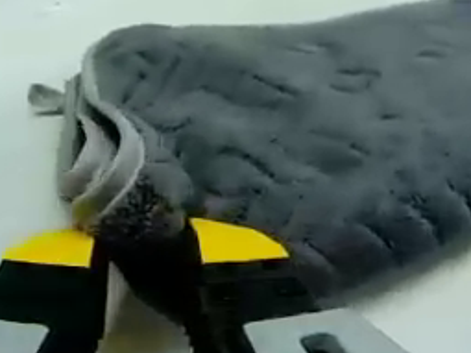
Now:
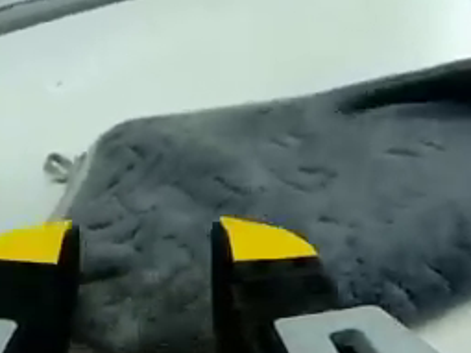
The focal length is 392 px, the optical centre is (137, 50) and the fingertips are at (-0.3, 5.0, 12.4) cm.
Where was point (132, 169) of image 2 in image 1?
[144, 78]
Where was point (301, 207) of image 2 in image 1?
[340, 114]
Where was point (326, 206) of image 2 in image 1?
[357, 114]
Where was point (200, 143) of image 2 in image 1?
[220, 46]
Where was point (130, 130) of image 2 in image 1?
[129, 36]
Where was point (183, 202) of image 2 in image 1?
[224, 107]
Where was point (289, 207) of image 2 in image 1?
[330, 113]
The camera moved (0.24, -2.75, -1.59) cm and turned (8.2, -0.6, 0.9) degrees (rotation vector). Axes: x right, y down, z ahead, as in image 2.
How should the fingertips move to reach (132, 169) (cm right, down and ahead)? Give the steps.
Match in image 1: (144, 78)
Lens distortion: too large to triangulate
Estimated depth ≈ 21.9 cm
Right of the camera ≈ -0.3 cm
Down from the camera ≈ 6.8 cm
From the fingertips = (right, down, depth) - fingertips = (-0.3, 6.8, 21.9) - (-0.3, 5.0, 12.4) = (0.0, 1.8, 9.5) cm
Between the fingers? no
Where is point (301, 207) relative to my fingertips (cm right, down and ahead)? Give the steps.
Match in image 1: (340, 114)
Lens distortion: too large to triangulate
Estimated depth ≈ 16.5 cm
Right of the camera ≈ 7.9 cm
Down from the camera ≈ 7.5 cm
From the fingertips = (right, down, depth) - fingertips = (7.9, 7.5, 16.5) - (-0.3, 5.0, 12.4) = (8.2, 2.5, 4.1) cm
Between the fingers? no
